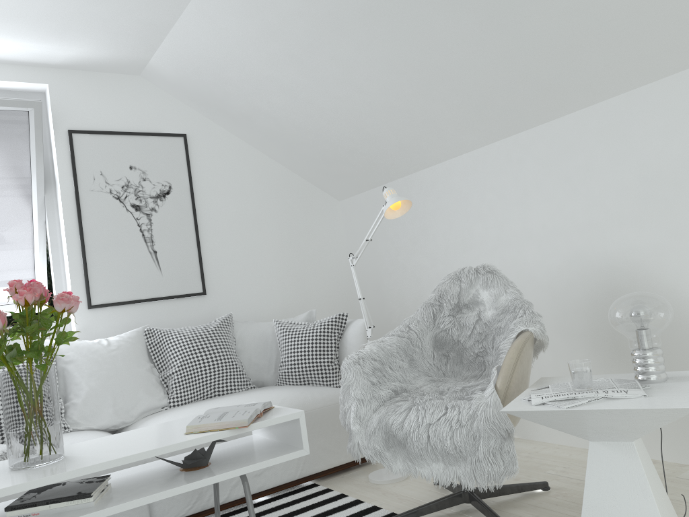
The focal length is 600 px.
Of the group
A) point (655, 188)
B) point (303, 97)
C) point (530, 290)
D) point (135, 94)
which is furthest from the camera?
point (135, 94)

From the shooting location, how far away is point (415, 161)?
3696mm

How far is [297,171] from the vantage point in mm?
4347

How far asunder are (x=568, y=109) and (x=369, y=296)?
2002 mm

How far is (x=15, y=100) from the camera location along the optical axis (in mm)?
3293

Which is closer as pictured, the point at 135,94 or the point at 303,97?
the point at 303,97

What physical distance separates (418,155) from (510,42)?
112cm

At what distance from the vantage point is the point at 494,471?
199cm

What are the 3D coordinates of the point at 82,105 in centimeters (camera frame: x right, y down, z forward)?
(-159, -93, 362)

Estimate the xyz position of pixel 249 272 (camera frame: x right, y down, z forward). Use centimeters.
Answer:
(-65, 10, 408)

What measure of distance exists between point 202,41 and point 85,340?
1828 millimetres

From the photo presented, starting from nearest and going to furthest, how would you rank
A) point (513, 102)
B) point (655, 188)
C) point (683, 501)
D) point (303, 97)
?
1. point (683, 501)
2. point (655, 188)
3. point (513, 102)
4. point (303, 97)

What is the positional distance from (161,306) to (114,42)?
156cm

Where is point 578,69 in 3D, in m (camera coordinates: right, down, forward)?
(1.02, -0.82, 2.59)

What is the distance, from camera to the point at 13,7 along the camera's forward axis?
9.35ft

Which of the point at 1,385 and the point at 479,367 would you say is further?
the point at 479,367

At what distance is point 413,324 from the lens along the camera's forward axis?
2727mm

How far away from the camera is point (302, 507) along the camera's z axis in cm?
266

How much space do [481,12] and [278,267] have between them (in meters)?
2.29

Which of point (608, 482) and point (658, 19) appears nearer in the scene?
point (608, 482)

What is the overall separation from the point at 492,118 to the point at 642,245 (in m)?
0.97

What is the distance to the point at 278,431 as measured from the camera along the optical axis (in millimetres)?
2341

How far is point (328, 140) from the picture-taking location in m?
3.81
